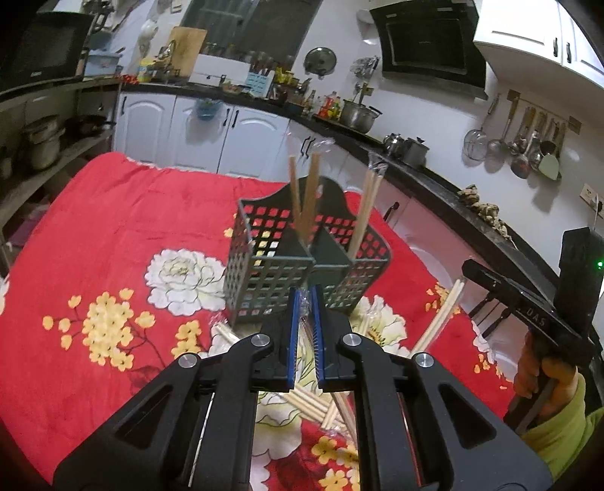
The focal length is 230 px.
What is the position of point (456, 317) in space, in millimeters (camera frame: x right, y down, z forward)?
(326, 161, 390)

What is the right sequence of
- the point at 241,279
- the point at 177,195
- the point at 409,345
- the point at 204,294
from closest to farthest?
the point at 241,279, the point at 204,294, the point at 409,345, the point at 177,195

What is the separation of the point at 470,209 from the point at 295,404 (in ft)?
3.031

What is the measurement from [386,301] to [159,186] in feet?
1.571

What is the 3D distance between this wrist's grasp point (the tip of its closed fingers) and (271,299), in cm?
10.9

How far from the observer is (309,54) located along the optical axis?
1.606m

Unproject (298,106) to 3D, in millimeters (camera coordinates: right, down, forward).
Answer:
(-30, -1096, 1683)

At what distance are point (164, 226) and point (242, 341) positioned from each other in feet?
1.013

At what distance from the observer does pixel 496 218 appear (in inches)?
26.19

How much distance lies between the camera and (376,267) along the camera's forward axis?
0.267 meters

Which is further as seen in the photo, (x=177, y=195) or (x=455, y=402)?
(x=177, y=195)

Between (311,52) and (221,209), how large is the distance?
2024mm

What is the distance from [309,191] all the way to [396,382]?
19.1 cm

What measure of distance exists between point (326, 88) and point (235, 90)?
0.876 meters

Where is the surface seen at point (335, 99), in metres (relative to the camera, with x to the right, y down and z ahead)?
(0.271, -1.137, 1.618)

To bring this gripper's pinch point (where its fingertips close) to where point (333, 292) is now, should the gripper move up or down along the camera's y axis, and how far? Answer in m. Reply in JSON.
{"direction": "down", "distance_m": 0.027}

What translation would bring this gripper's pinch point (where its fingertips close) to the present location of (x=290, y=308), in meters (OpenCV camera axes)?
(-0.005, -0.005, -0.030)

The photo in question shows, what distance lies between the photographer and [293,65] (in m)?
1.676

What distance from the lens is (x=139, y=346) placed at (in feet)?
0.554

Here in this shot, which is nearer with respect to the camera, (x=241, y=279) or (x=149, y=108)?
(x=241, y=279)

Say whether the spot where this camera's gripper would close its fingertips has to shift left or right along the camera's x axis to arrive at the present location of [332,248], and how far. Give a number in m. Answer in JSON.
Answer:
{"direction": "right", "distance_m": 0.035}

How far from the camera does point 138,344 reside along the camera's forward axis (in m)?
0.170

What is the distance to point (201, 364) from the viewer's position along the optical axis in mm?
63

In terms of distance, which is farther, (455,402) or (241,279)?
(241,279)

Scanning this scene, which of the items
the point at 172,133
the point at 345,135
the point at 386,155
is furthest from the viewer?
the point at 172,133

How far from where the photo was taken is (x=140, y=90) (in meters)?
0.989

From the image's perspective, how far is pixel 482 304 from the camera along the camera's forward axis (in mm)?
385
